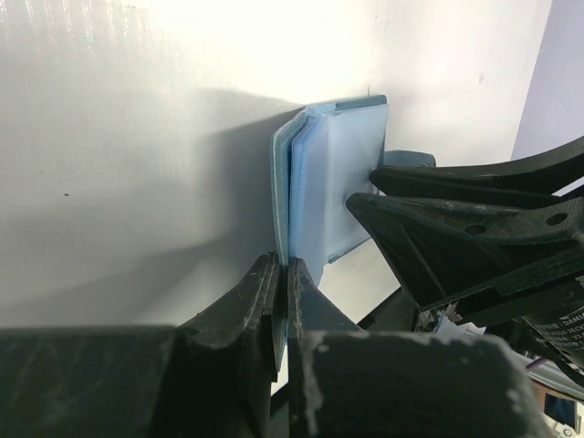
<question>closest to cam between the spot at pixel column 125, row 245 and the spot at pixel column 454, row 315?</question>
<answer>The spot at pixel column 125, row 245</answer>
<question>Depth reading at the card holder at pixel column 333, row 173 in cm?</question>
<answer>~20.8 centimeters</answer>
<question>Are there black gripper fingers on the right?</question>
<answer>Yes, there are.</answer>
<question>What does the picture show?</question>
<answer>Black gripper fingers hold a thin, light blue wallet-like item above a white surface, with more black fingers reaching in from the right.</answer>
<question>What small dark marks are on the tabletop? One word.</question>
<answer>Specks</answer>
